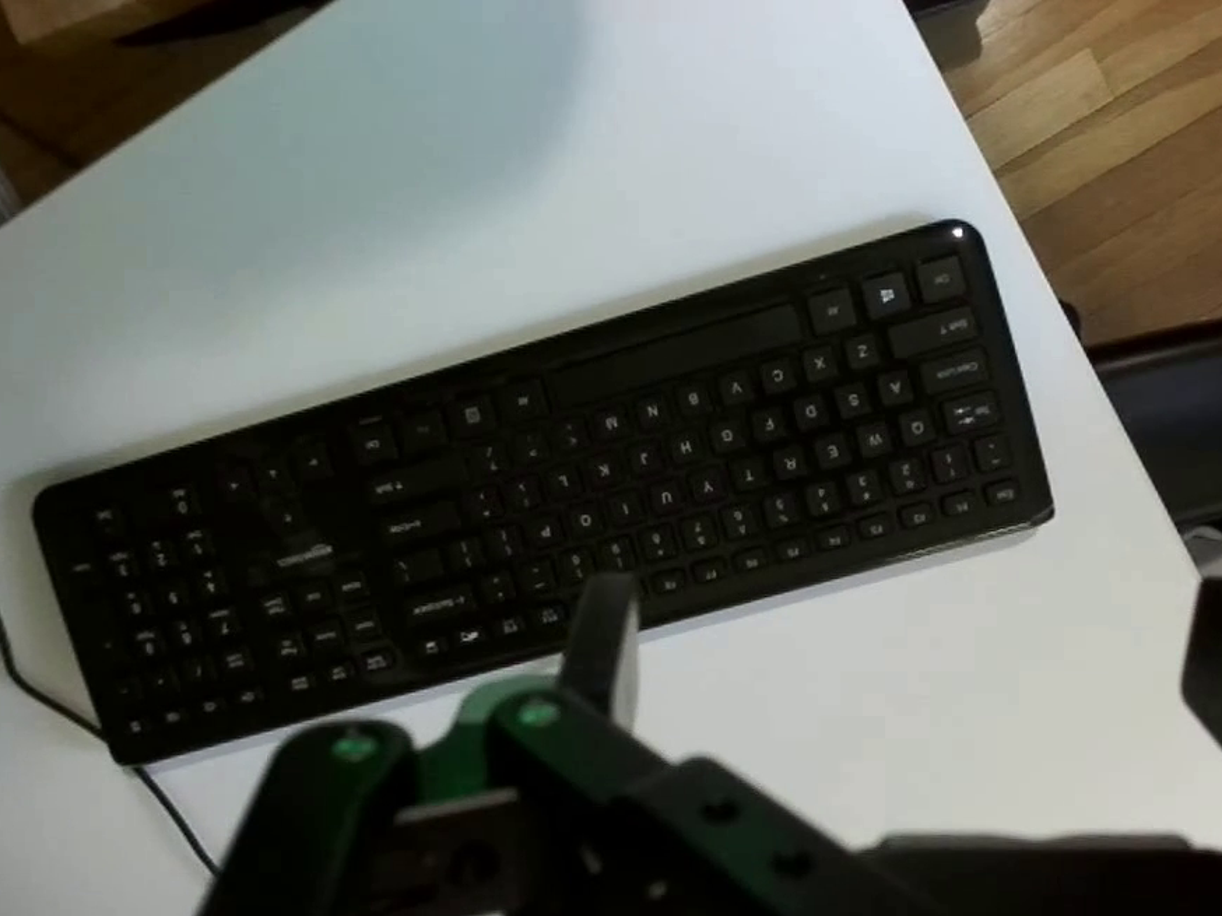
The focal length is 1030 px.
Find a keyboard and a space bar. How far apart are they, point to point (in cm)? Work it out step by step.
Keyboard: at (758, 438), depth ~ 44.8 cm
Space bar: at (765, 330), depth ~ 44.3 cm
Difference across the image ~ 4.6 cm
Depth difference = 44.8 - 44.3 = 0.5 cm
Distance = sqrt(difference across the image**2 + depth difference**2) = sqrt(4.6**2 + 0.5**2) = 4.6 cm
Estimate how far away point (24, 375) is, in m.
0.485
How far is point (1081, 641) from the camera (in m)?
0.478
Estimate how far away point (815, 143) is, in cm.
44.6
